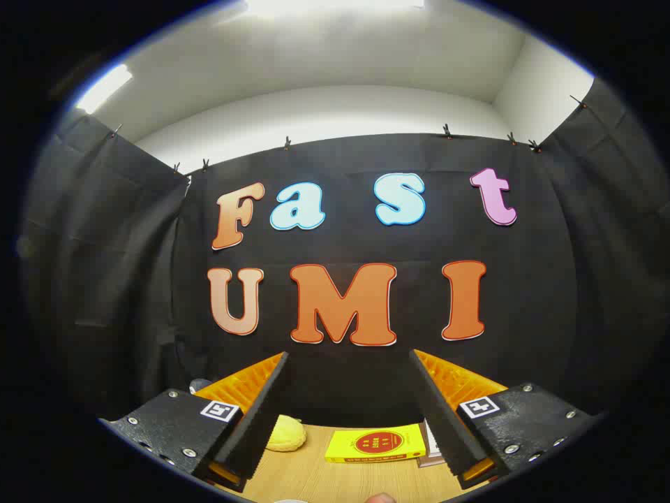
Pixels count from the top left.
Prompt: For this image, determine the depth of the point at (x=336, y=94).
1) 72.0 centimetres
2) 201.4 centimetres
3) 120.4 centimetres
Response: 3

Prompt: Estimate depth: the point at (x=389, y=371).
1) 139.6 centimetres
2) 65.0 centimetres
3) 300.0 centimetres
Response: 2

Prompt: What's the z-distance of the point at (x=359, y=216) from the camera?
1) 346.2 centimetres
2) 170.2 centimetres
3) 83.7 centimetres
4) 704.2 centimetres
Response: 3

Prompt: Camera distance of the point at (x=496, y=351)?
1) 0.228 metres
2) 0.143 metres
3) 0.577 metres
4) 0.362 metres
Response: 3

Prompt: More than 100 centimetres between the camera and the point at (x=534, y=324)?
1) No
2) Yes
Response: 1

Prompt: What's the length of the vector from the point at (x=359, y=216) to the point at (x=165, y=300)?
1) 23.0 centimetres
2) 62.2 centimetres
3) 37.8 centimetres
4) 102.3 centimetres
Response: 4

